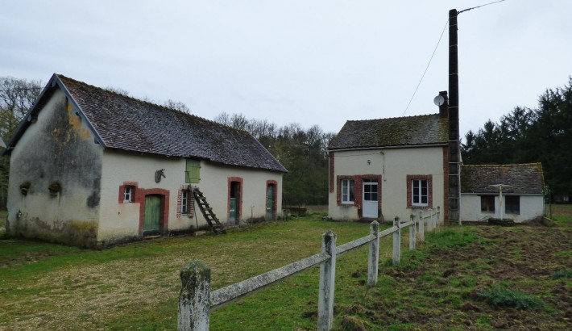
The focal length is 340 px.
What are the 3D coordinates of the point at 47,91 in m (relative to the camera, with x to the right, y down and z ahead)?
(-8.61, -2.66, 12.36)

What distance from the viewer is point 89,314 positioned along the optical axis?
16.8 feet

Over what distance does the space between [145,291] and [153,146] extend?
25.1 ft

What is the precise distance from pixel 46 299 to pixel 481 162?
46.2 metres

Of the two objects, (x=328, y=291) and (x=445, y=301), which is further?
(x=445, y=301)

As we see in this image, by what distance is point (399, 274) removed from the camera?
652 centimetres

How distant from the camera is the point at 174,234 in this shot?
45.2 feet

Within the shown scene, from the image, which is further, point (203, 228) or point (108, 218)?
point (203, 228)

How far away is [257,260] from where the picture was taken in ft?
29.6

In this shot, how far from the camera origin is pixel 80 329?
14.9 feet

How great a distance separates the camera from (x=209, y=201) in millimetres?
15742

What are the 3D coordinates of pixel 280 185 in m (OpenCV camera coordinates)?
(-0.33, 1.25, 21.75)

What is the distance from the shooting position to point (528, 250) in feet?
28.7

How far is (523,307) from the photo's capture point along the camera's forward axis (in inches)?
182

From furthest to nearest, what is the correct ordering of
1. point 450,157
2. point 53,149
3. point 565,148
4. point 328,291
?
1. point 565,148
2. point 450,157
3. point 53,149
4. point 328,291

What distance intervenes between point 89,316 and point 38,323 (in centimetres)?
63

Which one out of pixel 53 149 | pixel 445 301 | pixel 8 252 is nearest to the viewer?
pixel 445 301

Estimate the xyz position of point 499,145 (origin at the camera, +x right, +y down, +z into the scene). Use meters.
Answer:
(25.80, -2.38, 41.38)

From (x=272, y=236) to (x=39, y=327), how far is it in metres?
9.88

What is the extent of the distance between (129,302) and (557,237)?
12484 mm

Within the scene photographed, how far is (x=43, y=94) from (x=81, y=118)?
2075 millimetres

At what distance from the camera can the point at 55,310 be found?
17.5 ft

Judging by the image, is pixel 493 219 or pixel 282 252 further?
pixel 493 219
